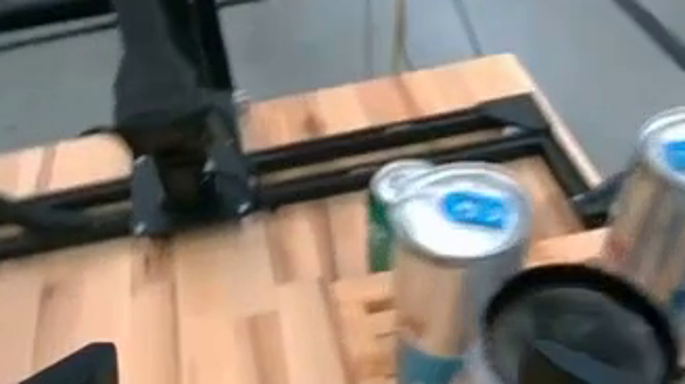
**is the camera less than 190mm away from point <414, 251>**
No.

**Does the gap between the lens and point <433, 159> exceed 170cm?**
No.

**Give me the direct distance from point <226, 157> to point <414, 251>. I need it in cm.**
46.8cm.

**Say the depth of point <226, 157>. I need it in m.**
0.701m.

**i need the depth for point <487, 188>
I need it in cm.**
27.8cm.

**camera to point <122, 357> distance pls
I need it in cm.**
58.3cm.

